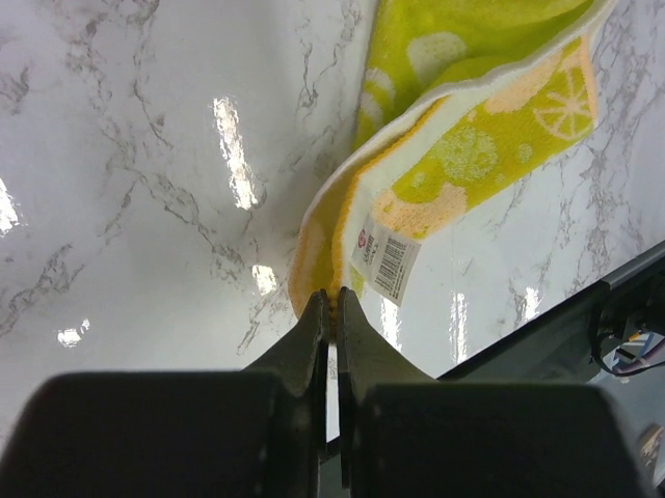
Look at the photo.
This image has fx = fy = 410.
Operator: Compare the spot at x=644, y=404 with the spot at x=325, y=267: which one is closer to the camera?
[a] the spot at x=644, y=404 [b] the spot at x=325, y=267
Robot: [b] the spot at x=325, y=267
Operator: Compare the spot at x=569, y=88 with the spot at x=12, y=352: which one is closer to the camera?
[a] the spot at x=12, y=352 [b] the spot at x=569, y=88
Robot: [a] the spot at x=12, y=352
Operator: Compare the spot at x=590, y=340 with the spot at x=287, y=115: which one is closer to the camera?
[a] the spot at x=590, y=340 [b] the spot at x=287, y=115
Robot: [b] the spot at x=287, y=115
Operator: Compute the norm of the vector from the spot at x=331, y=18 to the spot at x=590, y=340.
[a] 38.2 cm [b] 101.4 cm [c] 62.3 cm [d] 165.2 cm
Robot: [a] 38.2 cm
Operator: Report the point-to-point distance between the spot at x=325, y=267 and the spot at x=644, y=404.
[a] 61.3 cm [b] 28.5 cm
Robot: [a] 61.3 cm
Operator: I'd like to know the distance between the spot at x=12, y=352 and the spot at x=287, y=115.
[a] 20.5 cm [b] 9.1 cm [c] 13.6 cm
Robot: [c] 13.6 cm
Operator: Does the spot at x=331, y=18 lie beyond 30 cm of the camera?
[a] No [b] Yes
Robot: [a] No
